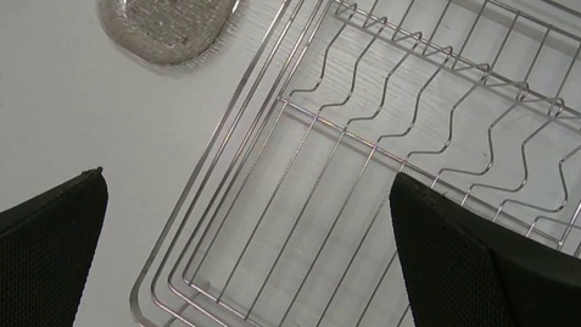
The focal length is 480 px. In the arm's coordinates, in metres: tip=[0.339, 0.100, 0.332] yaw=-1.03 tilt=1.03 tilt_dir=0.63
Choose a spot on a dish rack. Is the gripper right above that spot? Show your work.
Dish rack: pixel (450, 48)
Where the gripper would land: (307, 192)
Error right in the picture: about 0.136 m
Error up in the picture: about 0.137 m
Picture right, in the arm's axes = (cos(yaw), sin(yaw)) = (cos(-1.03), sin(-1.03)) = (0.515, -0.857)
Picture up, in the arm's axes = (-sin(yaw), cos(yaw)) = (0.857, 0.515)
Move = error right * picture right + error up * picture up = 0.136 * (0.515, -0.857) + 0.137 * (0.857, 0.515) = (0.187, -0.046) m
New position = tip + move = (0.339, 0.100) + (0.187, -0.046) = (0.526, 0.054) m
Length of the move = sqrt(0.187^2 + (-0.046)^2) = 0.193 m
Lined up (within 0.02 m)? 0.193 >= 0.02, so no
